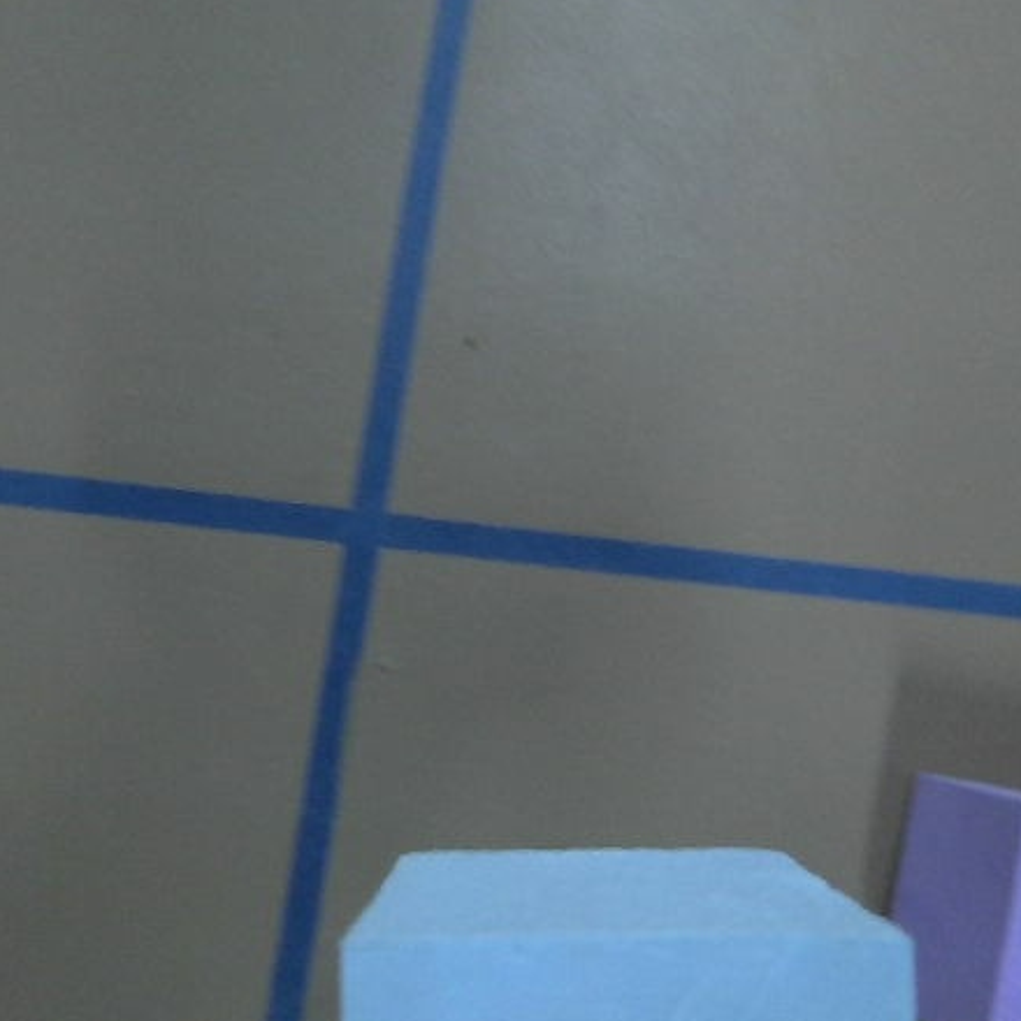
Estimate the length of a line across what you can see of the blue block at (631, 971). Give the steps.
Actual span ≈ 5.8 cm
Endpoints: (342, 971), (913, 971)
Apparent span = 913 - 342 = 571 px
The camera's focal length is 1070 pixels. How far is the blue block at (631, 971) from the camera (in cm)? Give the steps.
Depth = focal length * actual span / apparent span = 1070 * 5.8 / 571 = 10.9 cm
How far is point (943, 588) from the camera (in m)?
0.308
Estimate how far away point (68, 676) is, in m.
0.288
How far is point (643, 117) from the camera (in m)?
0.314
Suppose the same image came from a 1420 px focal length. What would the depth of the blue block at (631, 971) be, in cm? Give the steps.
Depth = focal length * actual span / apparent span = 1420 * 5.8 / 571 = 14.4 cm
